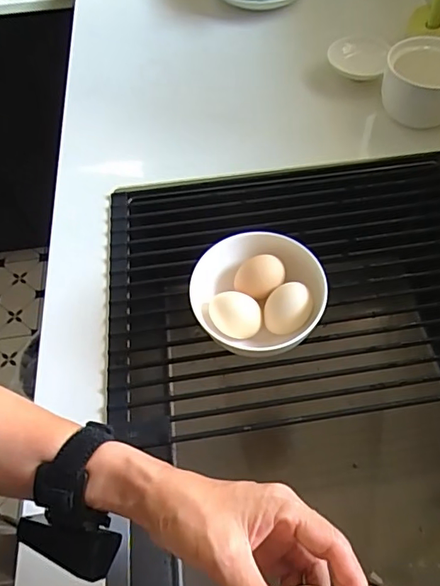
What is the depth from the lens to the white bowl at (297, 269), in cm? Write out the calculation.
Edges: (188, 293), (328, 293)
Actual span across the view ≈ 14.1 cm
Span in the image = 328 - 188 = 140 px
Focal length ≈ 490 px
Distance = focal length · actual span / span in the image = 490 · 14.1 / 140 = 49.4 cm
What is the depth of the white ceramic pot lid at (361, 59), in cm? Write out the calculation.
Edges: (326, 56), (386, 56)
Actual span across the view ≈ 8.9 cm
Span in the image = 386 - 326 = 60 px
Distance = focal length · actual span / span in the image = 490 · 8.9 / 60 = 72.7 cm
